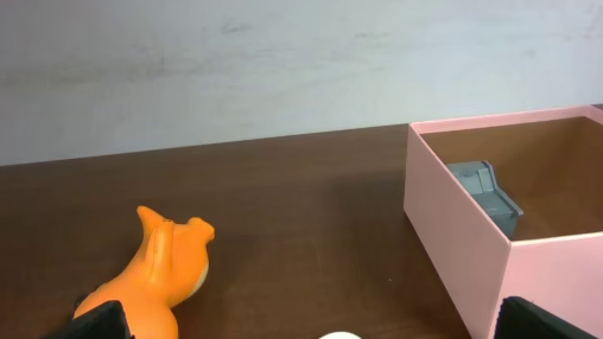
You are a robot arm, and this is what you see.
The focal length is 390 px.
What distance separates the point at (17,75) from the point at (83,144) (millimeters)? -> That's roughly 124 millimeters.
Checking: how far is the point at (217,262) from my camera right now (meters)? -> The camera is 0.373 meters from the point at (217,262).
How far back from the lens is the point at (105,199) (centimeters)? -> Roughly 49.9 centimeters.
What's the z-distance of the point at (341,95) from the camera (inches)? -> That's 23.8 inches.
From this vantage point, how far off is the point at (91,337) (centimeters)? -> Approximately 8.0 centimeters.
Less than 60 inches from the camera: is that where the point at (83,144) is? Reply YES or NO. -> YES
